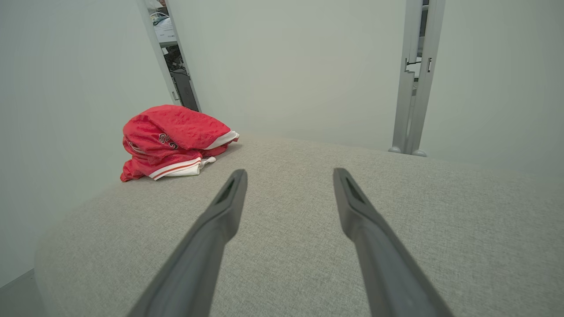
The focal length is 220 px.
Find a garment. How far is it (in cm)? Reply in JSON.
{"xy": [174, 141], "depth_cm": 41.9}
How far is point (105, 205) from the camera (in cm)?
40.0
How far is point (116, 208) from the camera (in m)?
0.382
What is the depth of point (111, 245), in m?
0.309
